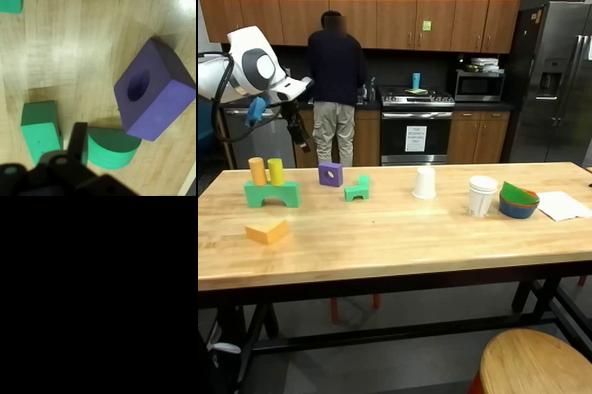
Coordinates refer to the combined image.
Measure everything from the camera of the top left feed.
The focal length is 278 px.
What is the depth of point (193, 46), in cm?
31.9
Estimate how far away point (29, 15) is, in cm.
26.4
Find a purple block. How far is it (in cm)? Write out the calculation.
Pixel: (163, 106)
Edge pixels: (121, 121), (180, 60)
Size in pixels = sqrt((180 - 121)^2 + (121 - 60)^2) = 85 px
Physical size ≈ 8.8 cm
Distance from the camera = focal length * physical size / size in pixels = 278 * 8.8 / 85 = 28.8 cm
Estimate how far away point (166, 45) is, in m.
0.310
